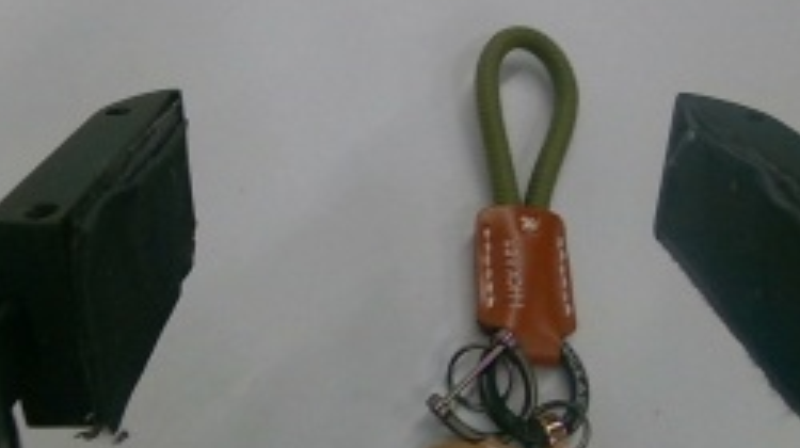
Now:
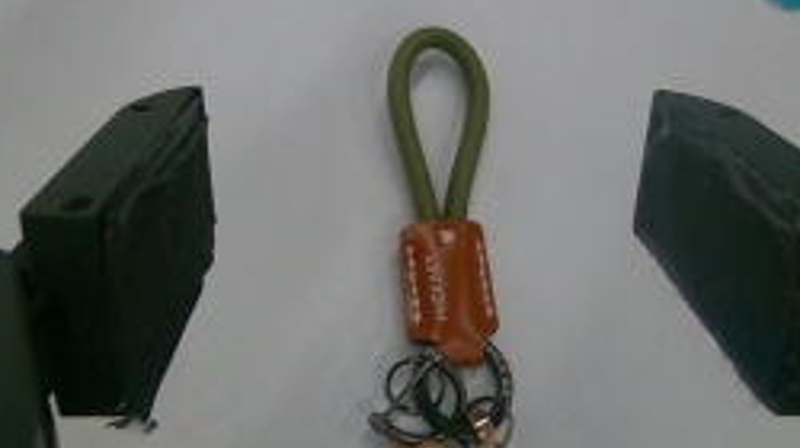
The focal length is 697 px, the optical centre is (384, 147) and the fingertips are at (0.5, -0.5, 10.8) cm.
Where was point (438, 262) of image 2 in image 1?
[518, 247]
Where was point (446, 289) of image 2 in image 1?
[524, 276]
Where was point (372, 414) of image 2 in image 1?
[432, 397]
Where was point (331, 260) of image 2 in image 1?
[399, 237]
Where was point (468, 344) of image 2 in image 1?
[543, 341]
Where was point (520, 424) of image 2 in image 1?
[595, 435]
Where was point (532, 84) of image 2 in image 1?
[619, 99]
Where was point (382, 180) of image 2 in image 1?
[460, 167]
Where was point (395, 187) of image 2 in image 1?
[474, 174]
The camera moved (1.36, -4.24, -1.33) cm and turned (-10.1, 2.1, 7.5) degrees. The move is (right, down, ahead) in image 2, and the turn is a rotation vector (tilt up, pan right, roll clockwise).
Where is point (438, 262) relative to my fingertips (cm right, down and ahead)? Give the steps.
Match in image 1: (518, 247)
Lens distortion: small
Corrected for the turn = (518, 247) rotated by (10.1, -2.1, -7.5) degrees = (495, 107)
Disparity in y = 107 − 262 = -155 px
Pixels from centre = 107 − 147 = -40 px
Depth = (focal length × move down − pixels from centre × move ahead) / disparity = (697 × (-4.24) − (-40) × (-1.33)) / (-155) = (-2955.28 − 53.2) / (-155) = -3008.48 / (-155) = 19.4 cm
Right of the camera = (x − centre x) × depth / focal length = (438 − 384) × 19.4 / 697 = 1.5 cm
Down from the camera = (y − centre y) × depth / focal length = (262 − 147) × 19.4 / 697 = 3.2 cm
Offset = (right, down, depth) − fingertips = (1.5, 3.2, 19.4) − (0.5, -0.5, 10.8) = (1.0, 3.7, 8.6) cm
Between the fingers? no
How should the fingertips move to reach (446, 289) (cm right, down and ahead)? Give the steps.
Match in image 1: (524, 276)
Lens distortion: small
Corrected for the turn = (524, 276) rotated by (10.1, -2.1, -7.5) degrees = (503, 134)
Disparity in y = 134 − 289 = -155 px
Pixels from centre = 134 − 147 = -13 px
Depth = (focal length × move down − pixels from centre × move ahead) / disparity = (697 × (-4.24) − (-13) × (-1.33)) / (-155) = (-2955.28 − 17.29) / (-155) = -2972.57 / (-155) = 19.2 cm
Right of the camera = (x − centre x) × depth / focal length = (446 − 384) × 19.2 / 697 = 1.7 cm
Down from the camera = (y − centre y) × depth / focal length = (289 − 147) × 19.2 / 697 = 3.9 cm
Offset = (right, down, depth) − fingertips = (1.7, 3.9, 19.2) − (0.5, -0.5, 10.8) = (1.2, 4.4, 8.4) cm
Between the fingers? no
